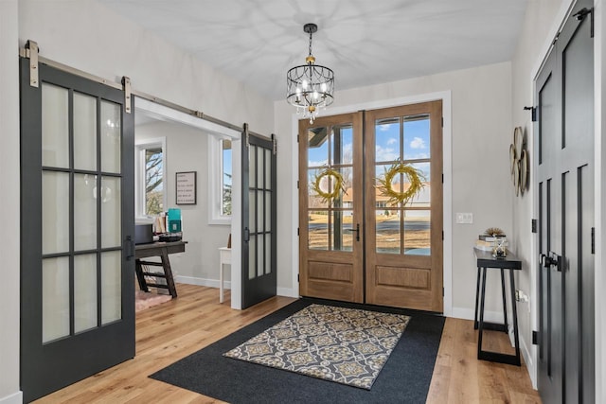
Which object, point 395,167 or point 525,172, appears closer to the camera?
point 525,172

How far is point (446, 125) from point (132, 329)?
12.0 ft

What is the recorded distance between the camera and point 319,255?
15.6ft

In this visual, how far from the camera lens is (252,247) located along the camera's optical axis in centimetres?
457

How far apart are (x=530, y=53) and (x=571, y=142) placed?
1.37m

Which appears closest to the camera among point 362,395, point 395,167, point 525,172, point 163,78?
point 362,395

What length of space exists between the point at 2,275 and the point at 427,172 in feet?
12.5

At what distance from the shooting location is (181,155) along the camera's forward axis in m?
5.89

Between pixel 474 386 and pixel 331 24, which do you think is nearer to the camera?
pixel 474 386

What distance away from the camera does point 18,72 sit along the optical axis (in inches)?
85.4

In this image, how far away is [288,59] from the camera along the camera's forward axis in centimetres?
368

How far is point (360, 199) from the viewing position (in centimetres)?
449

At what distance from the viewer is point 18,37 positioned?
2.21 metres

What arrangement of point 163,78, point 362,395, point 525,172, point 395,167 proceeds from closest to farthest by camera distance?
1. point 362,395
2. point 525,172
3. point 163,78
4. point 395,167

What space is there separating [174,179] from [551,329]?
5338 mm

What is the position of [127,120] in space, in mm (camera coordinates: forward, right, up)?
(2883, -1369, 635)

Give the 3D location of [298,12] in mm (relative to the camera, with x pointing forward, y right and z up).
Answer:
(2812, -32, 1440)

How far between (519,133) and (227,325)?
10.5 feet

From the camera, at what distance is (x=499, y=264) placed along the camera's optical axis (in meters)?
2.80

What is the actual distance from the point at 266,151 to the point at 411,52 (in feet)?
7.04

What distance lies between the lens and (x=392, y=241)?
4324 mm

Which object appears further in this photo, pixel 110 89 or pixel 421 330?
pixel 421 330

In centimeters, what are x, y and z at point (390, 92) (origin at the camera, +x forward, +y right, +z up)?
(435, 103, 129)
